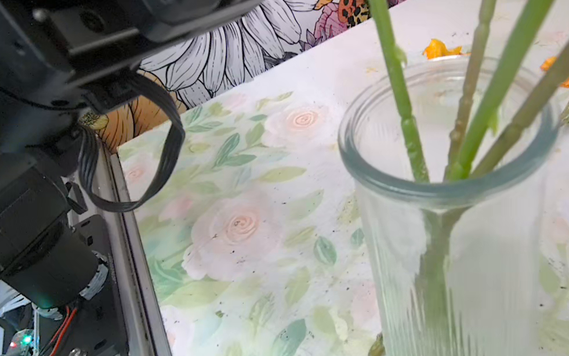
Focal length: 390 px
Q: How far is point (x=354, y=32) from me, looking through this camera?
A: 68.8 cm.
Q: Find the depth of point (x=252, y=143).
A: 53.4 cm.
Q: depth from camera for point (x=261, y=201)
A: 44.0 cm.
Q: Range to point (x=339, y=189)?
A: 41.1 cm.
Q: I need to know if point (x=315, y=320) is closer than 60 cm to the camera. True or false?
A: True.
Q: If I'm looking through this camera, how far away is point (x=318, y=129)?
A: 50.7 cm.
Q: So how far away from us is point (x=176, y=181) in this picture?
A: 52.6 cm.
